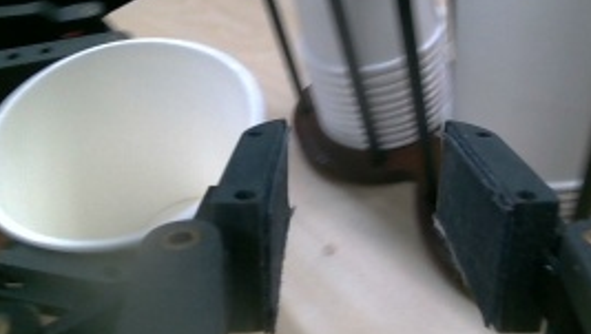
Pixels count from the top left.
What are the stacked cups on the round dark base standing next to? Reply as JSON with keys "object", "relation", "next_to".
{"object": "stacked cups", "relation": "next to", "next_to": "dark upright rods"}

farther from camera: pixel (399, 65) or pixel (16, 82)?
pixel (399, 65)

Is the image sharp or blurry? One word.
Blurry

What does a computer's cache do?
It keeps frequently used data close at hand so it can be accessed faster.

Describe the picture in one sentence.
A black two-fingered gripper is open above a light wooden surface, with a white cup on the left and stacks of pale cups in dark holders behind and to the right.

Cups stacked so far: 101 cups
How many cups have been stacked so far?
101 cups

Can you tell if pixel (173, 319) is closer to the camera than pixel (74, 105)? (yes/no)
yes

